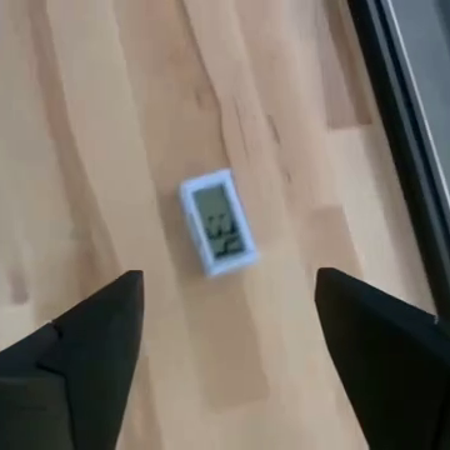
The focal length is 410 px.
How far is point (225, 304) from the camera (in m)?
0.266
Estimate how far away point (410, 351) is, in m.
0.068
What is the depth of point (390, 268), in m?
0.296
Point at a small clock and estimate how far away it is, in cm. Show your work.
Position in the image: (219, 221)
Edge pixels: (201, 175), (233, 270)
Apparent span = √((233 − 201)² + (270 − 175)²) = 100 px
True span ≈ 6.3 cm
Distance = focal length × true span ÷ apparent span = 410 × 6.3 ÷ 100 = 25.8 cm
